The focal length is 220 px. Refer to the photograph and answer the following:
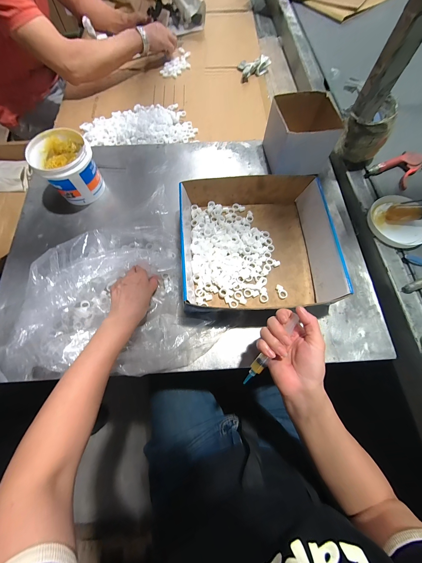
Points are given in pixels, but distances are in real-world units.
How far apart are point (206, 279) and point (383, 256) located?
391 mm

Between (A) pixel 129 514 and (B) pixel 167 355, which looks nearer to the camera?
(B) pixel 167 355

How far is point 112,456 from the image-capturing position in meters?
1.000

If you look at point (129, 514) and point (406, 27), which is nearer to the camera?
point (406, 27)

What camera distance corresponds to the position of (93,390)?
0.311 meters

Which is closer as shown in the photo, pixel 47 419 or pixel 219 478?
pixel 47 419

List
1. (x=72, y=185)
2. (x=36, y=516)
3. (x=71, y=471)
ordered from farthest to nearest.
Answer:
(x=72, y=185)
(x=71, y=471)
(x=36, y=516)

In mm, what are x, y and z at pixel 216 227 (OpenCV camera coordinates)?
(13, -125, 507)

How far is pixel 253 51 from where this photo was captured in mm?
898

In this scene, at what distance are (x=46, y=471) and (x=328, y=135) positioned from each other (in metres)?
0.743

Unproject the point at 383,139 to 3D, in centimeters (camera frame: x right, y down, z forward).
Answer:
(39.7, -32.8, 51.2)

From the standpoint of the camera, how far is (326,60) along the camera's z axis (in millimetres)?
1007

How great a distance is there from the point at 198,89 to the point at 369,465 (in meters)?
1.088

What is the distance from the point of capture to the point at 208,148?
0.630m

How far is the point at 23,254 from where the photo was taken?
1.613 ft

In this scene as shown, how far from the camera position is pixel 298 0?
0.927 m

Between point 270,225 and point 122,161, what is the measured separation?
1.414 ft

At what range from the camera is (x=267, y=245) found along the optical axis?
49.9 cm

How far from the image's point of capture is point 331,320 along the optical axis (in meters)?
0.454

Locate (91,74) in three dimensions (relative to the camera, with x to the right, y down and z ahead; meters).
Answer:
(-0.375, -0.650, 0.697)

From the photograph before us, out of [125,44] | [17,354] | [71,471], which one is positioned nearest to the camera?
[71,471]

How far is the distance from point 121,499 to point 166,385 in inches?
31.94

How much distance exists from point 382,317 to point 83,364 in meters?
0.556
